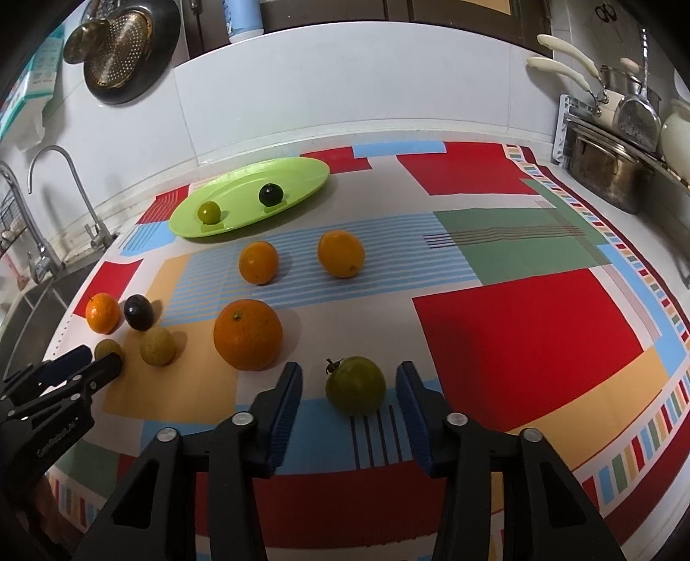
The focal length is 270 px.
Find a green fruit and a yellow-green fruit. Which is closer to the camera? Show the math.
Green fruit: at (355, 384), depth ~ 11.1 cm
Yellow-green fruit: at (156, 347), depth ~ 13.8 cm
Depths: 11.1 < 13.8
Closer: green fruit
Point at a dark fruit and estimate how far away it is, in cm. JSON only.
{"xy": [137, 306], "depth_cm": 16.5}
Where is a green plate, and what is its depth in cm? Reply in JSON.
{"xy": [300, 178], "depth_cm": 32.0}
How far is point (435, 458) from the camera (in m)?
0.063
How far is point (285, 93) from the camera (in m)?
0.319
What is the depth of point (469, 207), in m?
0.251
